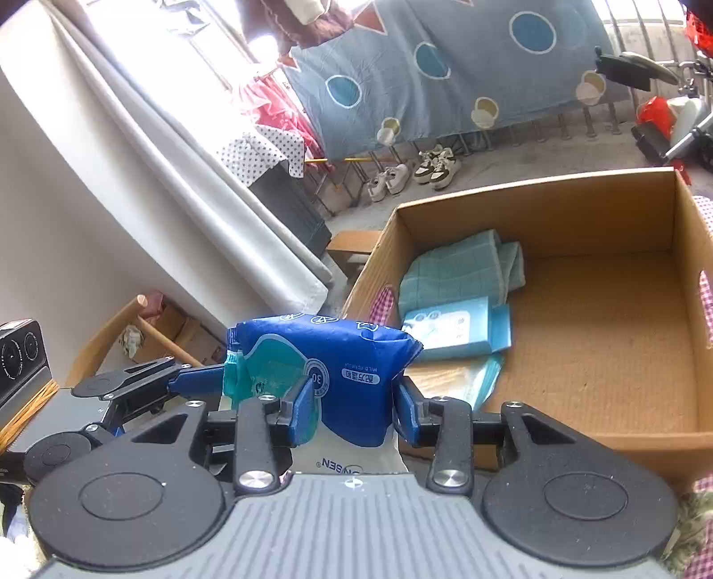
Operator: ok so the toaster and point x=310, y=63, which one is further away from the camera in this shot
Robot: can't see any toaster
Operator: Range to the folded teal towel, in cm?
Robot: 40.3
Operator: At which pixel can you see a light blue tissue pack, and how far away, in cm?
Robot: x=454, y=329, 35.8 centimeters
